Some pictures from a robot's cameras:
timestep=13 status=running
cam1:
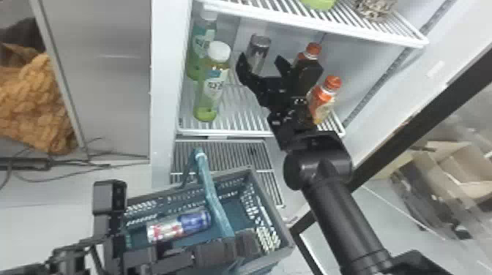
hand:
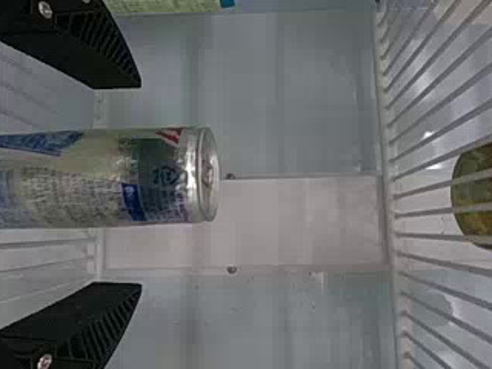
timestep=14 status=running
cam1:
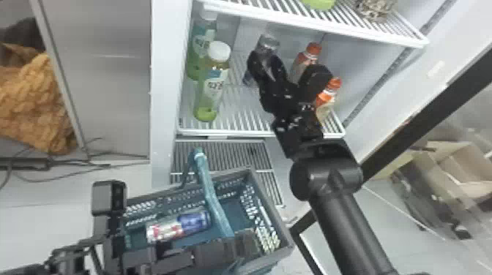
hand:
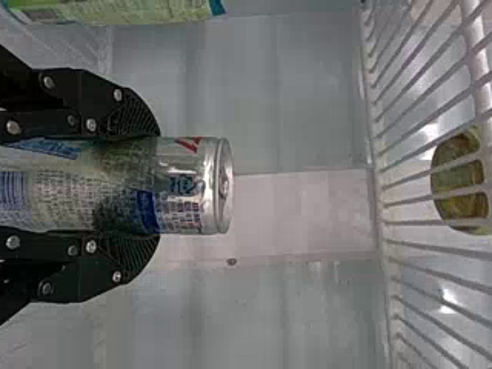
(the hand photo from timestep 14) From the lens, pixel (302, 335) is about 32.5 cm away.
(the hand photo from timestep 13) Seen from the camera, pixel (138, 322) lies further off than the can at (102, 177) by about 16.1 cm.
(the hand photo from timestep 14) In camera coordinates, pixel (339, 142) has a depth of 34.4 cm.
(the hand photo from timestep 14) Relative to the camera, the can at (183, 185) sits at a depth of 15.9 cm.
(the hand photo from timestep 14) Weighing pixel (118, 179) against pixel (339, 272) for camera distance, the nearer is pixel (118, 179).
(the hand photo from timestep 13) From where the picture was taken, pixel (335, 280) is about 31.0 cm away.
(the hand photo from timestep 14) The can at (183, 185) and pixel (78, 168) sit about 5.0 cm from each other.
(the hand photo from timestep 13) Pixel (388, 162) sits 30.1 cm from the camera.
